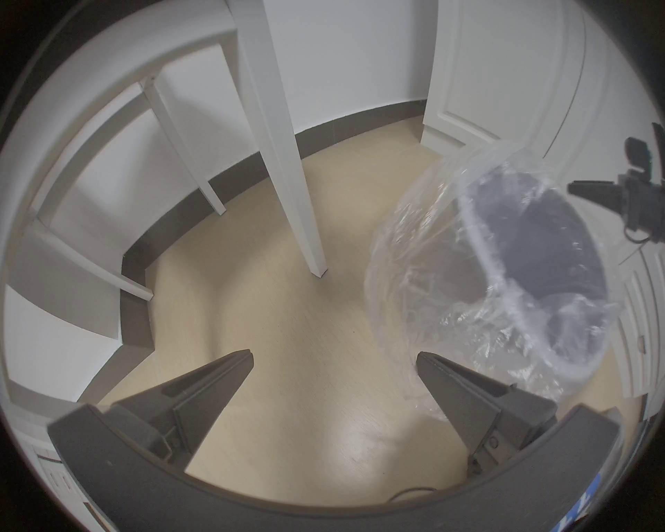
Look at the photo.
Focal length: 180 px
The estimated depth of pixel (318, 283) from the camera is 13.7 in.
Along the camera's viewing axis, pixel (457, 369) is 2.4 in out.
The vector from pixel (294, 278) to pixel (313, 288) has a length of 1.9 in.
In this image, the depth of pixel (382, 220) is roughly 16.1 in.
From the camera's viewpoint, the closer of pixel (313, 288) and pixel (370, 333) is pixel (370, 333).
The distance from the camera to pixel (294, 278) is 14.1 in.
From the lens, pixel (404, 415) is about 8.9 in away.
